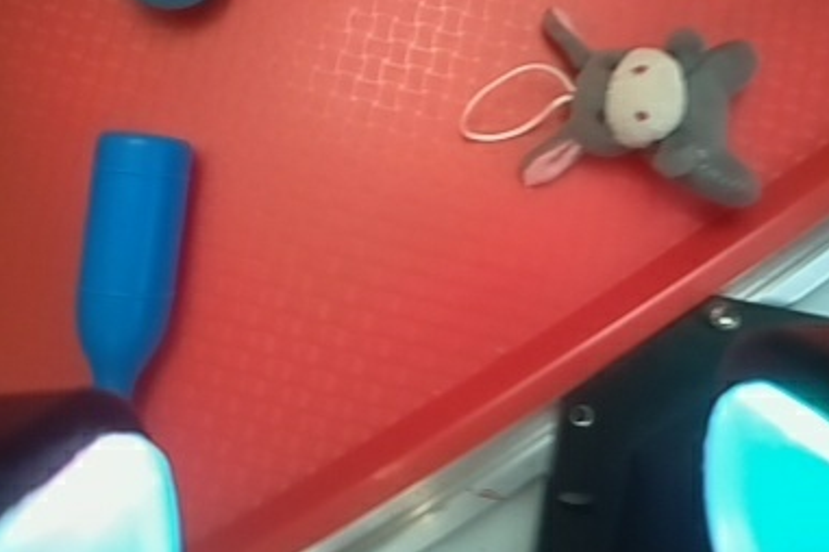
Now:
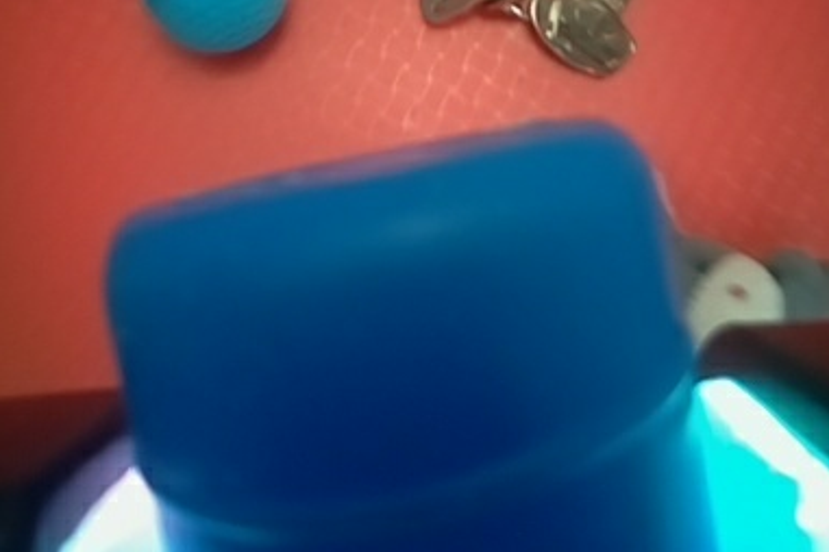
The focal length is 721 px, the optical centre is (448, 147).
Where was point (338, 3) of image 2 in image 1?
out of view
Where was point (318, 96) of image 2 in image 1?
[274, 27]
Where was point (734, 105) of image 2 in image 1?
out of view
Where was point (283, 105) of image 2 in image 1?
[248, 41]
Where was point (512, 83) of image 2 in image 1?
out of view
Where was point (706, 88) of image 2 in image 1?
out of view
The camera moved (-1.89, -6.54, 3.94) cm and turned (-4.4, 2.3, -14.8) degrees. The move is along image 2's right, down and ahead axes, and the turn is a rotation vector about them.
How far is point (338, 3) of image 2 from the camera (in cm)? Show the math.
Same point in image 1: out of view, so can't triangulate
Depth by eye ≈ 21.9 cm
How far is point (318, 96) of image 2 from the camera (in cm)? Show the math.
Same point in image 1: (274, 27)
Lens distortion: small
With the camera's turn undone = (274, 27) rotated by (4.4, -2.3, 14.8) degrees = (285, -77)
Shift in y = -77 - 96 = -173 px
Pixels from centre = -77 - 147 = -224 px
Depth = (focal length * move down - pixels from centre * move ahead) / shift = (721 * (-6.54) - (-224) * 3.94) / (-173) = (-4715.34 - (-882.56)) / (-173) = -3832.78 / (-173) = 22.2 cm
